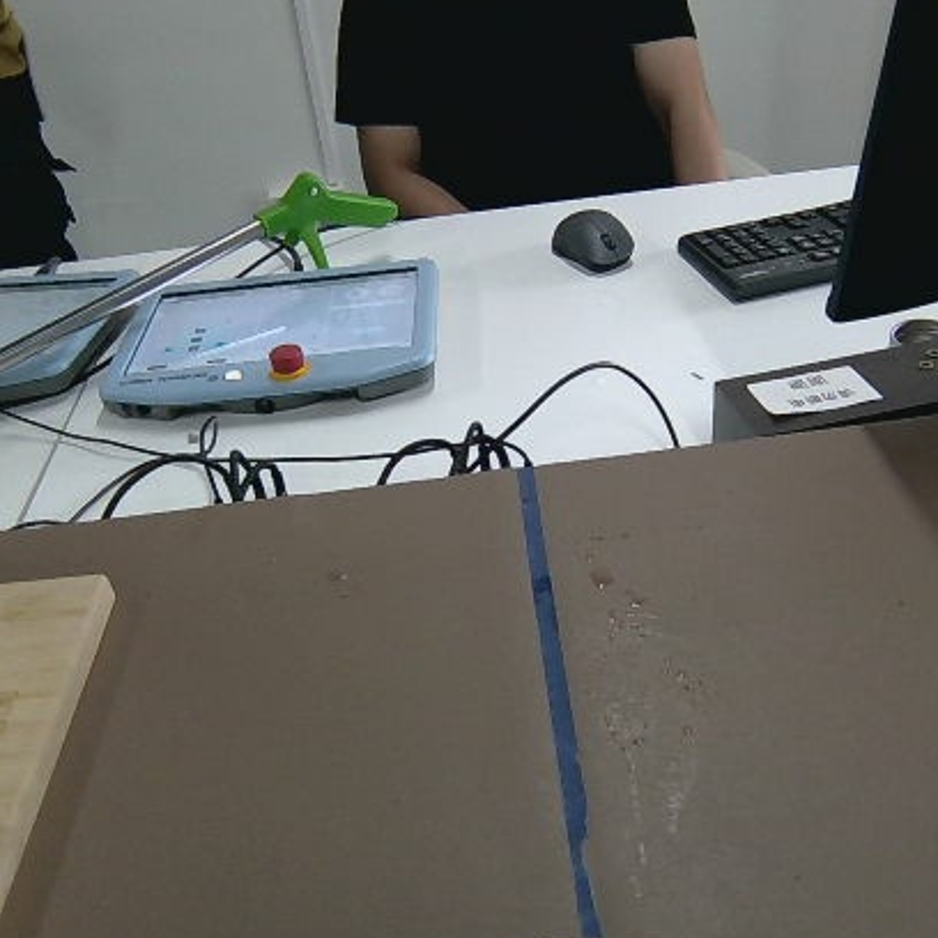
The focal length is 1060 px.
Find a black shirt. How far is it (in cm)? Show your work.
Position in the image: (509, 67)
Edge pixels: (339, 91), (640, 91)
Apparent size = 640 − 339 = 301 px
Actual size ≈ 42.3 cm
Distance = focal length × actual size / apparent size = 1060 × 42.3 / 301 = 149.0 cm
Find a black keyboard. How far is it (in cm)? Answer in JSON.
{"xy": [764, 256], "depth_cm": 104.4}
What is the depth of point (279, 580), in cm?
58.2
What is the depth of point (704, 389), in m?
0.90
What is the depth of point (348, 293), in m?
1.04
